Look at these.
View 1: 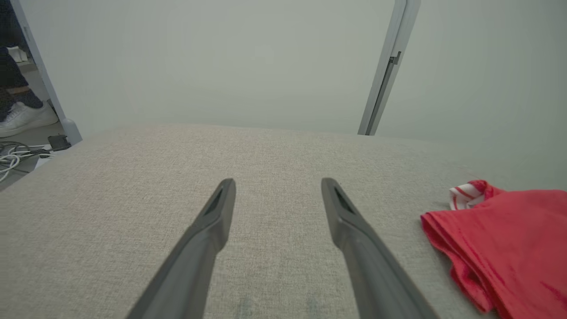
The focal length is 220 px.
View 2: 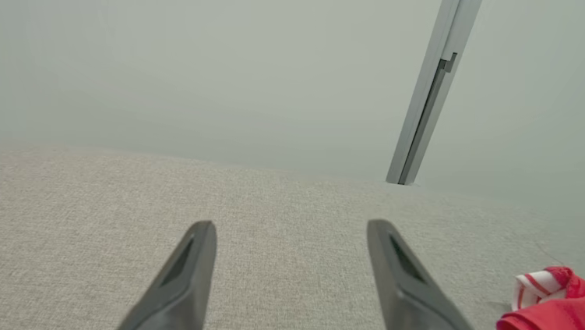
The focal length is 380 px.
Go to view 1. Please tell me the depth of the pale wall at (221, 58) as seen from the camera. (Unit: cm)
54.2 cm.
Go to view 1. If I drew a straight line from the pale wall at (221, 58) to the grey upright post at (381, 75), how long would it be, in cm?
40.5 cm.
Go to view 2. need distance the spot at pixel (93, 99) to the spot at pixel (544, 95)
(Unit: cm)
73.7 cm.
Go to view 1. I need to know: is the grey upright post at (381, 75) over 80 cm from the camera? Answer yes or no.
No.
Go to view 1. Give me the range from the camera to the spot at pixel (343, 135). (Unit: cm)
44.0 cm.
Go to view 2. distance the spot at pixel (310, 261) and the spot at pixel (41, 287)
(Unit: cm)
18.8 cm.
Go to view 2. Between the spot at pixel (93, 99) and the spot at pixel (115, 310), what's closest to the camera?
The spot at pixel (115, 310).
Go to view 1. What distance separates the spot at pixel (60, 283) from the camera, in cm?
16.2 cm.
